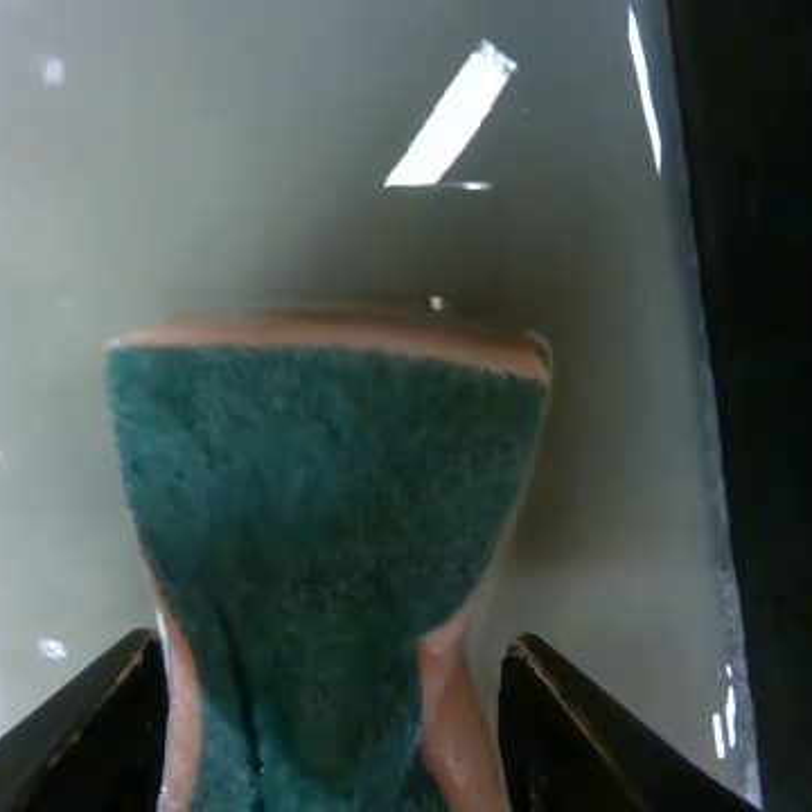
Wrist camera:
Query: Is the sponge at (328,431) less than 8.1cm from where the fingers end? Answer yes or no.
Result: Yes
